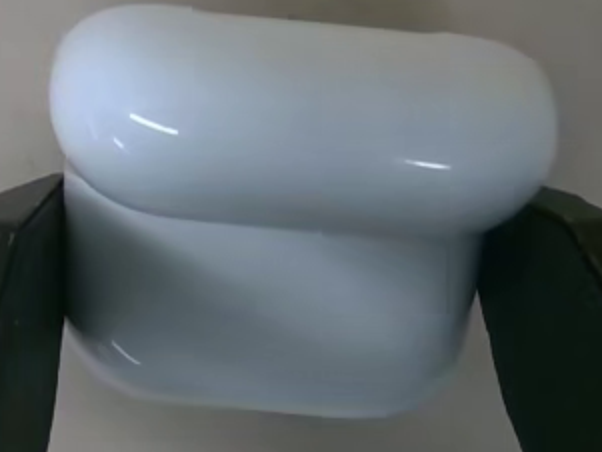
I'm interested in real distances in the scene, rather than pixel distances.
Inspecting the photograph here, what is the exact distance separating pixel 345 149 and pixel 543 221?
2.3cm

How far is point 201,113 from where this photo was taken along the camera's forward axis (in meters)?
0.08

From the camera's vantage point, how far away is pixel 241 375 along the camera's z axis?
0.296 feet

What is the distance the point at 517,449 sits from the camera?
99 millimetres

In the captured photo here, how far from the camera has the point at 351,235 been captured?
8.5 cm

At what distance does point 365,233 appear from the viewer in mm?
84

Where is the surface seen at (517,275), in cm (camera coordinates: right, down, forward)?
(2.3, 0.5, 9.0)

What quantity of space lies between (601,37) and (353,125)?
0.117ft

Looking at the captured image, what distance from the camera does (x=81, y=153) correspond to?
7.9 centimetres

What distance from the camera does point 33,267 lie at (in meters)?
0.08

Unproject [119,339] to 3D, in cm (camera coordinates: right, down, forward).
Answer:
(-2.1, 1.3, 8.9)

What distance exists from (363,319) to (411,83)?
1.03 inches

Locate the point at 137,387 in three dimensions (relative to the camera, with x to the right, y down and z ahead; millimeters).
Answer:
(-19, 18, 91)

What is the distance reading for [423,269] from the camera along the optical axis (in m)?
0.09

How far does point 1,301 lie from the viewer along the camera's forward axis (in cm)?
6.8

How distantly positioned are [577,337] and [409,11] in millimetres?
39

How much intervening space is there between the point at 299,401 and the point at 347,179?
2.8 centimetres

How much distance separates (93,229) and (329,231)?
0.085 ft
